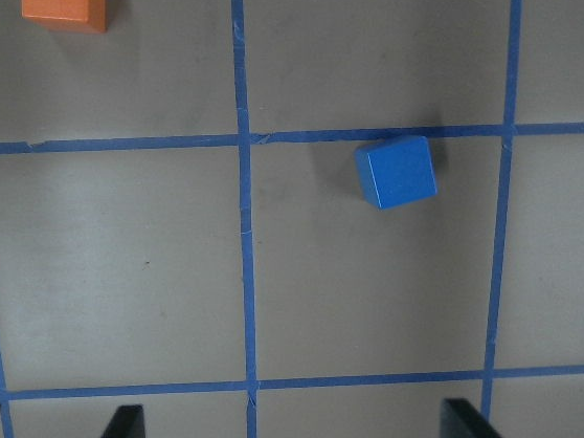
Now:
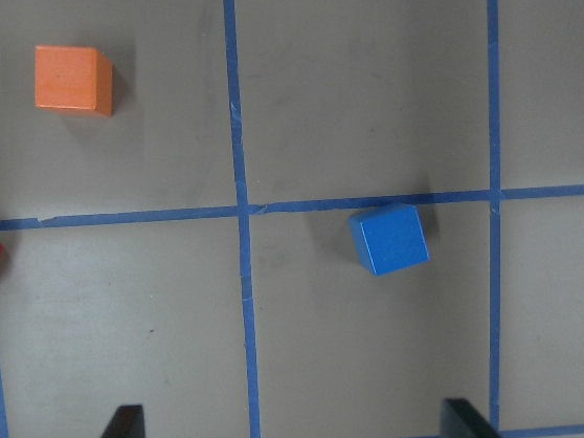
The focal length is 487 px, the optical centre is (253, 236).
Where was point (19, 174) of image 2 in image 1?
[6, 94]
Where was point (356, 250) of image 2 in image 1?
[360, 185]
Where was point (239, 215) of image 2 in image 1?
[239, 144]
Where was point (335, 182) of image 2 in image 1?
[342, 112]
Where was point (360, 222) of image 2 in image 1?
[367, 154]
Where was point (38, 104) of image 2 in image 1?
[24, 13]
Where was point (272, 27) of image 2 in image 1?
out of view
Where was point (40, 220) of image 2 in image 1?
[30, 144]
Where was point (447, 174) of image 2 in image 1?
[460, 106]
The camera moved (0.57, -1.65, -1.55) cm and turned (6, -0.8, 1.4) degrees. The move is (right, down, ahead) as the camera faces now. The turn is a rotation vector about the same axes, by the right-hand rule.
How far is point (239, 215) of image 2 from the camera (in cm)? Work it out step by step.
In image 1: (239, 144)
Lens distortion: small
Corrected for the turn = (239, 144) rotated by (-6, 0.8, -1.4) degrees = (244, 196)
Parallax in y = 196 − 215 = -19 px
Pixels from centre = 196 − 236 = -40 px
Depth = (focal length × move down − pixels from centre × move ahead) / parallax = (487 × (-1.65) − (-40) × (-1.55)) / (-19) = (-803.55 − 62) / (-19) = -865.55 / (-19) = 45.6 cm
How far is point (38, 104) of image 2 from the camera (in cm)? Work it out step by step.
In image 1: (24, 13)
Lens distortion: small
Corrected for the turn = (24, 13) rotated by (-6, 0.8, -1.4) degrees = (37, 78)
Parallax in y = 78 − 104 = -26 px
Pixels from centre = 78 − 236 = -158 px
Depth = (focal length × move down − pixels from centre × move ahead) / parallax = (487 × (-1.65) − (-158) × (-1.55)) / (-26) = (-803.55 − 244.9) / (-26) = -1048.45 / (-26) = 40.3 cm
